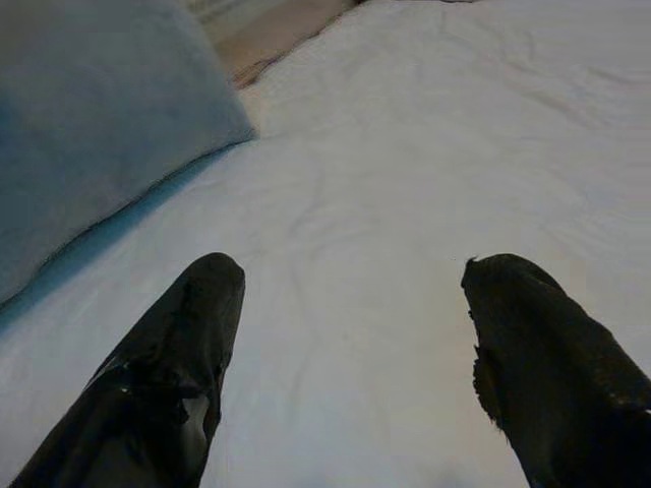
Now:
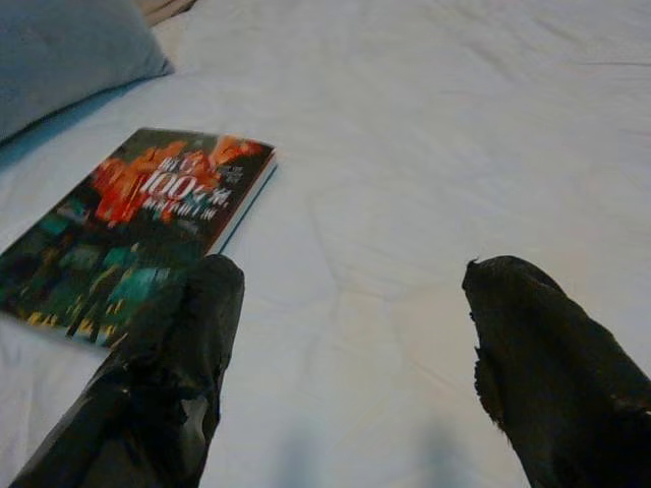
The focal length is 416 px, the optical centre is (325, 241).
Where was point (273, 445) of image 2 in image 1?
[421, 459]
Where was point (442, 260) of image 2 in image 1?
hidden
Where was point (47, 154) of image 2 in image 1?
[153, 215]
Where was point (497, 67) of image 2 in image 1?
[543, 116]
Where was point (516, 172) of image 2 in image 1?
[585, 207]
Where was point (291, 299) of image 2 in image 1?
[406, 329]
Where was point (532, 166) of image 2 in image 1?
[598, 200]
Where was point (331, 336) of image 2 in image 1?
[451, 359]
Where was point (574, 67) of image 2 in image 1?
[614, 112]
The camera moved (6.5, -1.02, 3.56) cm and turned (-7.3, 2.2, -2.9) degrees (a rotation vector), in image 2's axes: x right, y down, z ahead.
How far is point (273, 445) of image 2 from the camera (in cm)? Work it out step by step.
In image 1: (421, 459)
Lens distortion: small
Corrected for the turn = (421, 459) rotated by (7.3, -2.2, 2.9) degrees = (390, 398)
Disparity in x = 390 - 273 = 117 px
Pixels from centre = 390 - 325 = 65 px
Depth = (focal length * move right - pixels from centre * move ahead) / disparity = (416 * 6.5 - 65 * 3.56) / 117 = (2704 - 231.4) / 117 = 2472.6 / 117 = 21.1 cm
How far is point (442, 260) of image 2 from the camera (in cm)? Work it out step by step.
In image 1: hidden, so can't triangulate
Depth by eye: about 27.9 cm
